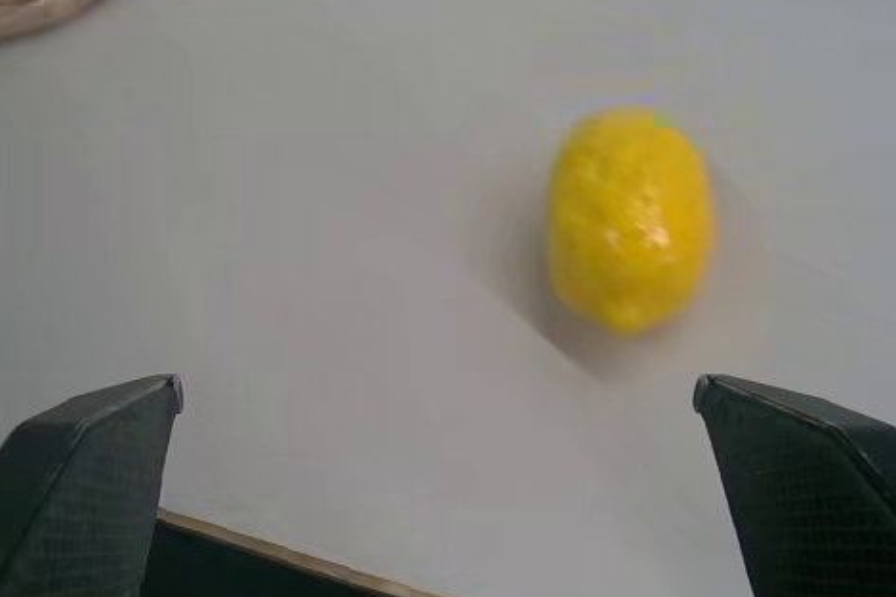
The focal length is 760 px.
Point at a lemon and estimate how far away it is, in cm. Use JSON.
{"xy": [631, 222], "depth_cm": 21.2}
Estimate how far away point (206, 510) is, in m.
0.25
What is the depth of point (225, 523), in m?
0.25
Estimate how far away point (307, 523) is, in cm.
24.3
